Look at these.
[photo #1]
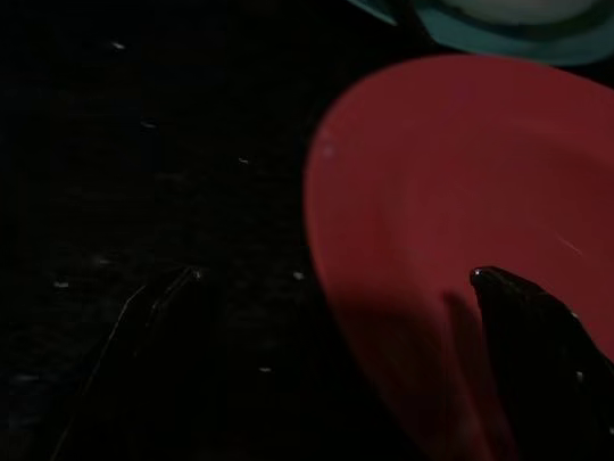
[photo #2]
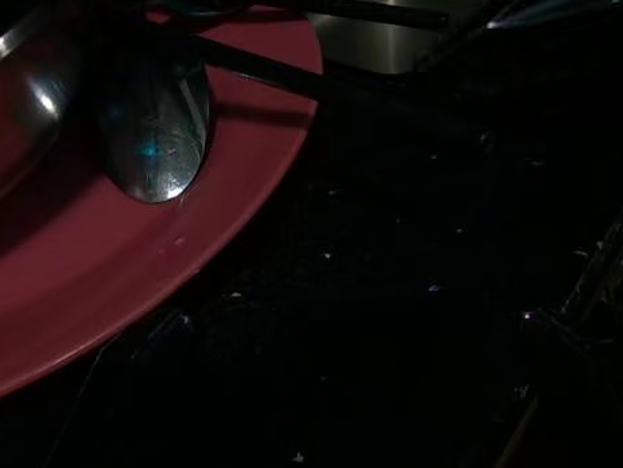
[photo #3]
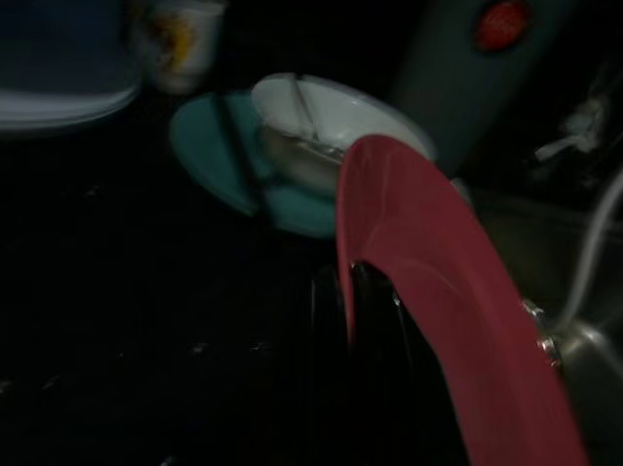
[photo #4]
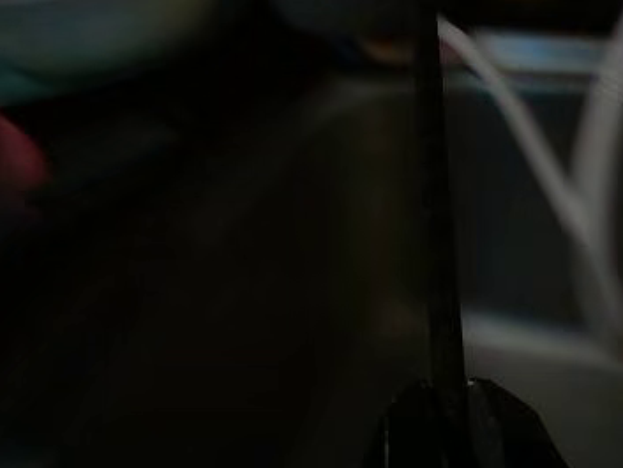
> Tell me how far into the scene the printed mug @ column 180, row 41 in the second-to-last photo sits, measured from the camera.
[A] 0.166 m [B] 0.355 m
B
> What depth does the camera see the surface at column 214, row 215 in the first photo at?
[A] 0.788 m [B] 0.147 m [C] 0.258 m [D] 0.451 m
B
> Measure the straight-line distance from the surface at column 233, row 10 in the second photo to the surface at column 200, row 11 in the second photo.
0.013 m
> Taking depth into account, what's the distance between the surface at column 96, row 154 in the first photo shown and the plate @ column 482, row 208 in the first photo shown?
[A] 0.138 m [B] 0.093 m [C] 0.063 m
A
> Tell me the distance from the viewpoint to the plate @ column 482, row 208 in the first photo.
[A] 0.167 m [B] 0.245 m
A
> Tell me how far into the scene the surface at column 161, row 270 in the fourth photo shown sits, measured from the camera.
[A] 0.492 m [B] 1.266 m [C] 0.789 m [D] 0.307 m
D
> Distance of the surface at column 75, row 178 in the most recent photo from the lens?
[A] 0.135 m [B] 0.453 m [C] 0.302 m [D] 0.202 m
C
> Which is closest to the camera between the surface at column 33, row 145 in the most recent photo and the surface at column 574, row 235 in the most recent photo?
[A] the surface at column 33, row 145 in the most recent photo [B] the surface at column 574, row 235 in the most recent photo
A
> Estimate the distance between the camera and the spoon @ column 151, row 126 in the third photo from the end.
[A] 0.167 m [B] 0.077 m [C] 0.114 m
A
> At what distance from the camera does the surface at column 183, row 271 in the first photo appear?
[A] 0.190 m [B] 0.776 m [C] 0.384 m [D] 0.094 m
D
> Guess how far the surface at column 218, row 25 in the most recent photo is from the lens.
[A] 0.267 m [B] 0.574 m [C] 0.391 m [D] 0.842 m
C
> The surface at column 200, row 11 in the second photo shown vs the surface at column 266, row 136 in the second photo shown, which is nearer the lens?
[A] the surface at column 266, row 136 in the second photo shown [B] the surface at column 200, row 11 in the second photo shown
A
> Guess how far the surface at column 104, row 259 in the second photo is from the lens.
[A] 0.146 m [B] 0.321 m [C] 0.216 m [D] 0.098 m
A
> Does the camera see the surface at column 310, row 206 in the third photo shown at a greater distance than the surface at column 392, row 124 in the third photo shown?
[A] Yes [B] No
B
